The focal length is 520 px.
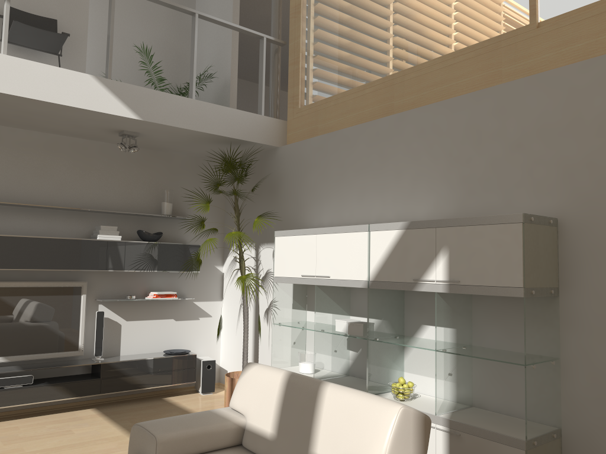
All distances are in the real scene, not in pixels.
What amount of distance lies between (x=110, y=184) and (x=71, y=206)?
1.53 ft

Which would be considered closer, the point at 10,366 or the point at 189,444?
the point at 189,444

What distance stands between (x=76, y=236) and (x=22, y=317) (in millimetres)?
910

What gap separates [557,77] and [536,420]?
6.78ft

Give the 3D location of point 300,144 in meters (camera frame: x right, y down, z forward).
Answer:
(-0.03, -0.83, 5.30)

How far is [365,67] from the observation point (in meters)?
4.78

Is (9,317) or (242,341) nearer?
(9,317)

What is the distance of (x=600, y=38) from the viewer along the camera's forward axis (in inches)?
125

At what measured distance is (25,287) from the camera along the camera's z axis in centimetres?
492

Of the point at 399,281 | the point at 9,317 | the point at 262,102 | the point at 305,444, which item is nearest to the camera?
the point at 305,444

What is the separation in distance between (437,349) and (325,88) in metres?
2.90

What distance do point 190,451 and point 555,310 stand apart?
2232 mm

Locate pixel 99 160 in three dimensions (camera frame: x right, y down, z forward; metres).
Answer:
(-2.13, -0.70, 5.49)

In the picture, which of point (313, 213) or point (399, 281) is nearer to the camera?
point (399, 281)

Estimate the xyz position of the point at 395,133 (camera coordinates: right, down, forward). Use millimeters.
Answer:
(759, -764, 4301)

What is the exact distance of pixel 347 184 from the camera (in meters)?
4.71

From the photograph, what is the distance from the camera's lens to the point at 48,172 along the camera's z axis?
5173 mm

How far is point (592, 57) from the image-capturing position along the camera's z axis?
321cm

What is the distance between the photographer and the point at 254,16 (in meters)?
8.35

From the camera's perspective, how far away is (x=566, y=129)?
3.21 m

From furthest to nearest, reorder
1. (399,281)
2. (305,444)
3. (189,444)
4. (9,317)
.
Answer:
(9,317) → (399,281) → (189,444) → (305,444)

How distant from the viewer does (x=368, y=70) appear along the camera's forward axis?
4.74 meters

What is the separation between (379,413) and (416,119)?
8.37 ft
